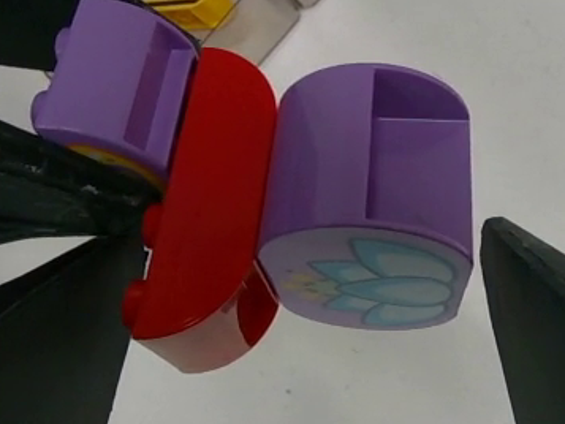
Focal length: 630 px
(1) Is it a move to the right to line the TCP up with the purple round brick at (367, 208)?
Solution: yes
